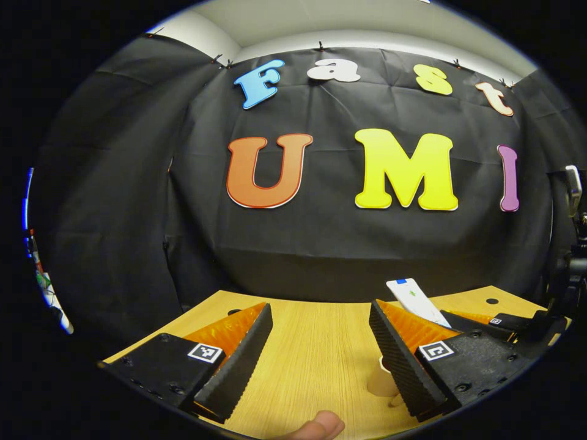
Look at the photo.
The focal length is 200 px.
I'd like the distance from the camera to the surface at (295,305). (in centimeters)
49.9 centimeters

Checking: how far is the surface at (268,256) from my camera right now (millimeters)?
541 millimeters

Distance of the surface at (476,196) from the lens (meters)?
0.423 meters

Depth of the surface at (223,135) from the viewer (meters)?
0.600 meters

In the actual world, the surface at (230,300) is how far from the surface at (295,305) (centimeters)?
19.1 centimeters

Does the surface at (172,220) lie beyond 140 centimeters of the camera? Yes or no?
no

